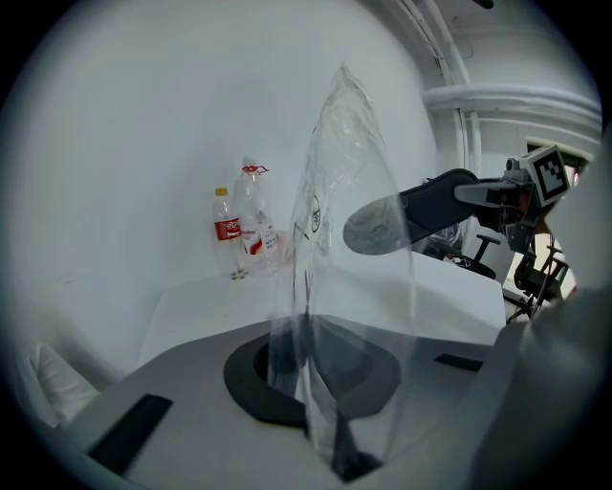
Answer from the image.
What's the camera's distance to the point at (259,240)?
Maybe 33.9 centimetres.
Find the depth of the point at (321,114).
I'd say 40.8 centimetres.
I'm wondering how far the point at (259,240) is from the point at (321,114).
Straight line: 49.0 centimetres.
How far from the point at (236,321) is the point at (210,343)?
Roughly 6.3 centimetres in a straight line.
